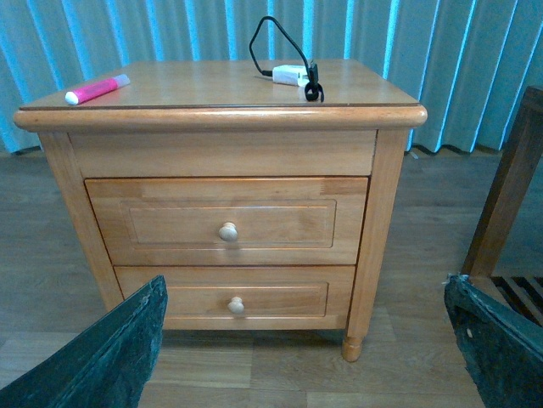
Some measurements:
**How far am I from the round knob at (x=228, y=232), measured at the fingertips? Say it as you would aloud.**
fourteen inches

